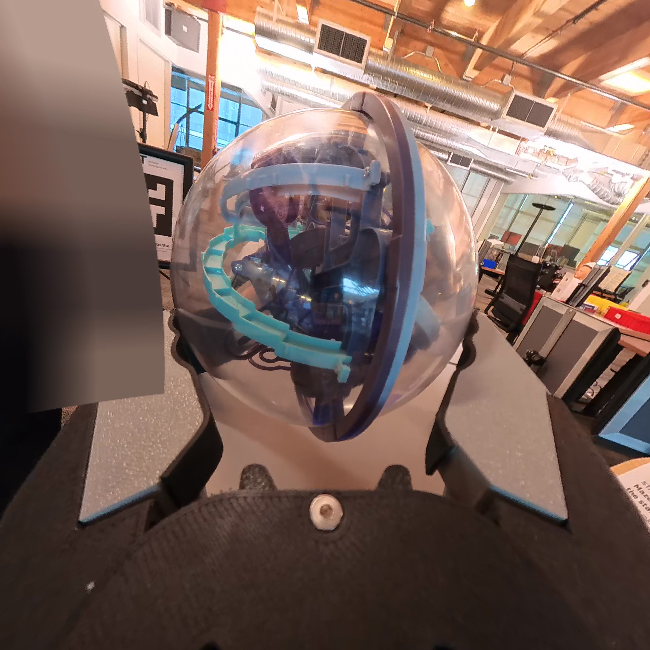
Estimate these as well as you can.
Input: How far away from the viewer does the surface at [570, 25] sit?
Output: Approx. 306.8 centimetres.
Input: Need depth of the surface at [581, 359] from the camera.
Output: Approx. 66.8 centimetres.
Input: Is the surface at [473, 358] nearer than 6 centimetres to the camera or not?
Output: No.
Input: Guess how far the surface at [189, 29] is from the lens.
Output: Approx. 485.7 centimetres.
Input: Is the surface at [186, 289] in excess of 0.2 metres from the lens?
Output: No.
